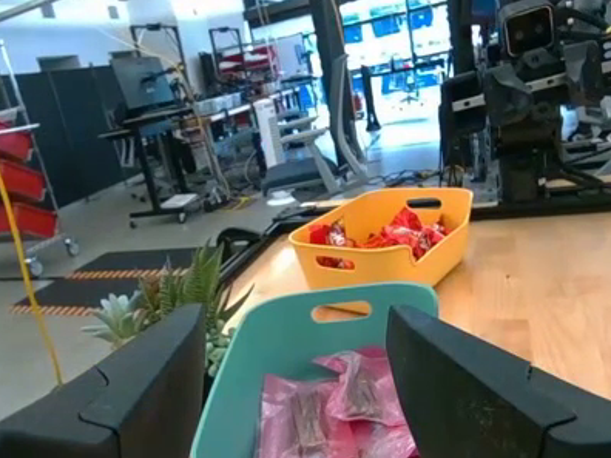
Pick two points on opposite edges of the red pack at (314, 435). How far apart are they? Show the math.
Physical size ≈ 6.3 cm
Endpoints: (259, 430), (354, 439)
Size in the image = √((354 − 259)² + (439 − 430)²) = 95 px
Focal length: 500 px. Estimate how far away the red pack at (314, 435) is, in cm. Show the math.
Distance = focal length × physical size / size in the image = 500 × 6.3 / 95 = 33.2 cm
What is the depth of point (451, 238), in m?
0.532
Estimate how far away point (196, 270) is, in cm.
41.3
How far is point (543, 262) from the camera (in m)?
0.543
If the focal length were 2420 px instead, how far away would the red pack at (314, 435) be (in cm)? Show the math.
Distance = focal length × physical size / size in the image = 2420 × 6.3 / 95 = 160.5 cm
